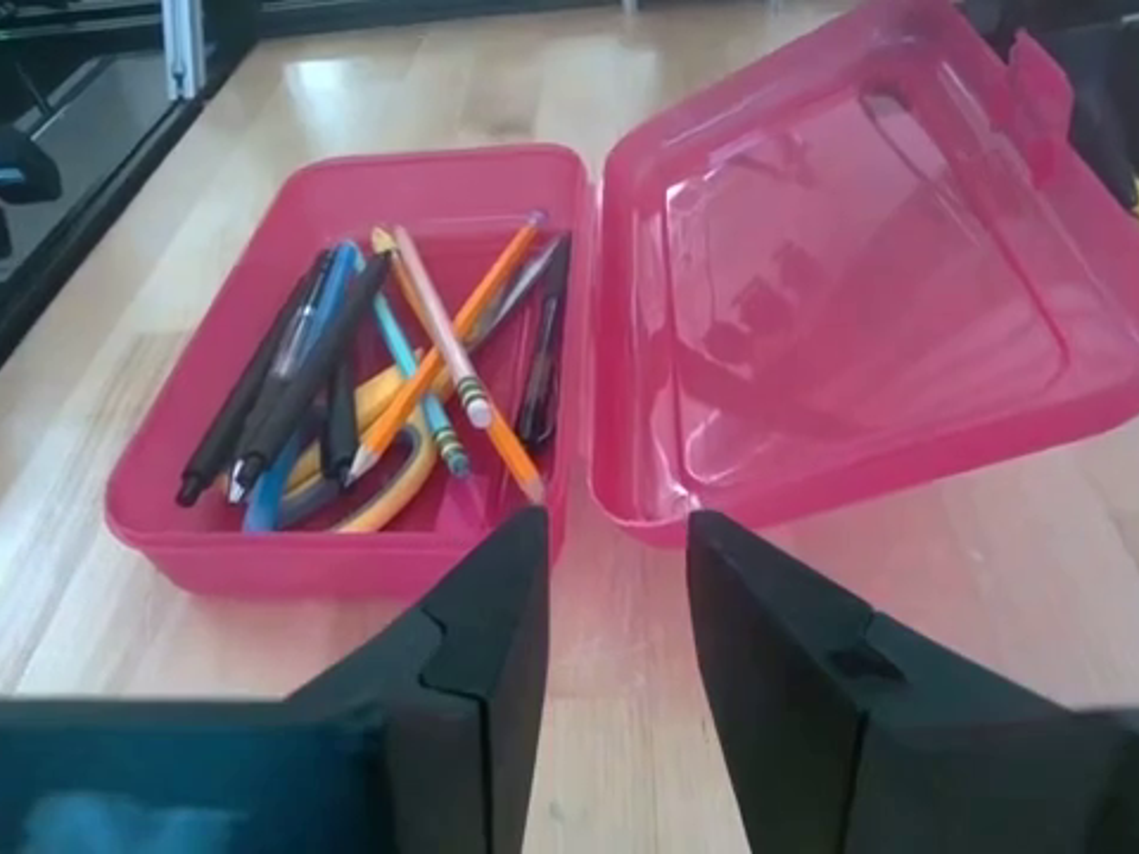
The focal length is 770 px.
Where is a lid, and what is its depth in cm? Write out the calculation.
Location: (888, 297)
Endpoints: (581, 329), (1100, 184)
Apparent size = sqrt((1100 - 581)**2 + (329 - 184)**2) = 539 px
True size ~ 14.5 cm
Depth = focal length * true size / apparent size = 770 * 14.5 / 539 = 20.7 cm
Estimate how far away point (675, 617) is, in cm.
21.9
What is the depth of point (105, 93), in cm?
54.2
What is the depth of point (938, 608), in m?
0.213
